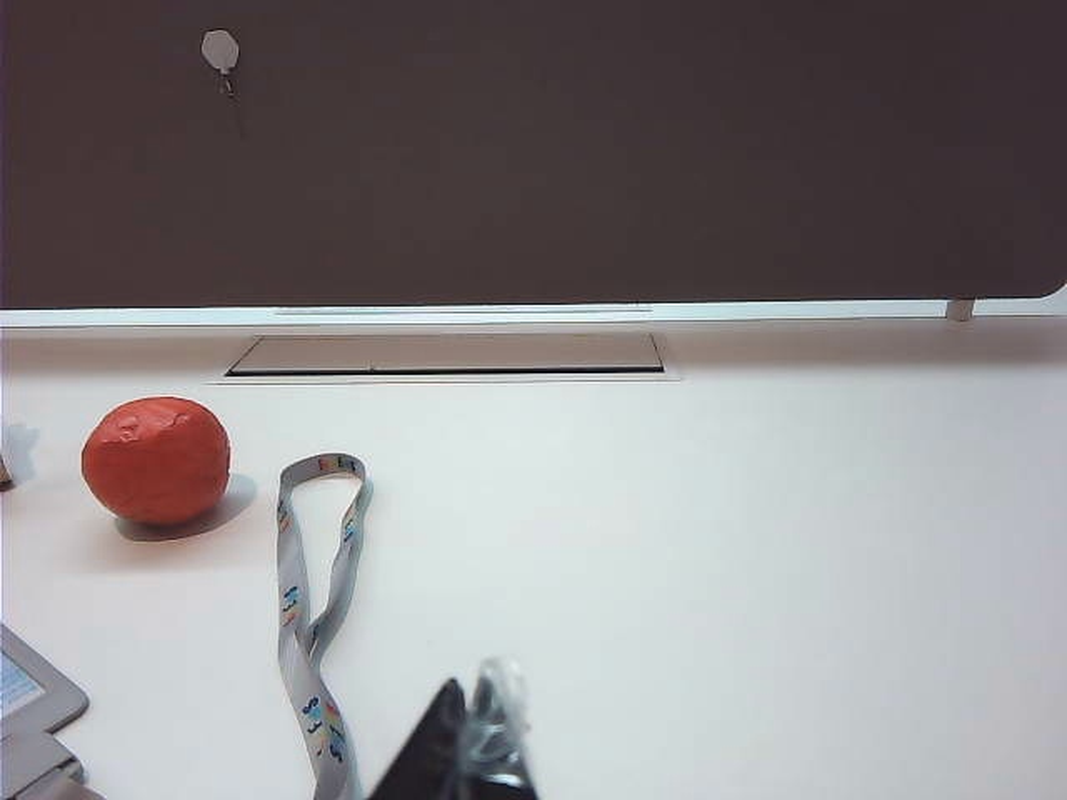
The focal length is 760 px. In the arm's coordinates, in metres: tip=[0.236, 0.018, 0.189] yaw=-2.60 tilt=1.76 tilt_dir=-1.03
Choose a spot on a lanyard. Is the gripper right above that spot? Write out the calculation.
Lanyard: at (294, 604)
Going straight down, the gripper lands: below the picture
Error right in the picture ≈ -0.117 m
Error up in the picture ≈ 0.224 m
Picture right, in the arm's axes = (cos(yaw), sin(yaw)) = (cos(-2.60), sin(-2.60)) = (-0.857, -0.516)
Picture up, in the arm's axes = (-sin(yaw), cos(yaw)) = (0.516, -0.857)
Move = error right × picture right + error up × picture up = -0.117 × (-0.857, -0.516) + 0.224 × (0.516, -0.857) = (0.216, -0.132) m
New position = tip + move = (0.236, 0.018) + (0.216, -0.132) = (0.452, -0.114) m
Length of the move = √(0.216² + (-0.132)²) = 0.253 m
Lined up (within 0.02 m)? 0.253 ≥ 0.02, so no
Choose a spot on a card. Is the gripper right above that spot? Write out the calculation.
Card: at (25, 687)
Going straight down, the gripper lands: below the picture
Error right in the picture ≈ -0.215 m
Error up in the picture ≈ 0.172 m
Picture right, in the arm's axes = (cos(yaw), sin(yaw)) = (cos(-2.60), sin(-2.60)) = (-0.857, -0.516)
Picture up, in the arm's axes = (-sin(yaw), cos(yaw)) = (0.516, -0.857)
Move = error right × picture right + error up × picture up = -0.215 × (-0.857, -0.516) + 0.172 × (0.516, -0.857) = (0.273, -0.036) m
New position = tip + move = (0.236, 0.018) + (0.273, -0.036) = (0.509, -0.018) m
Length of the move = √(0.273² + (-0.036)²) = 0.275 m
Lined up (within 0.02 m)? 0.275 ≥ 0.02, so no
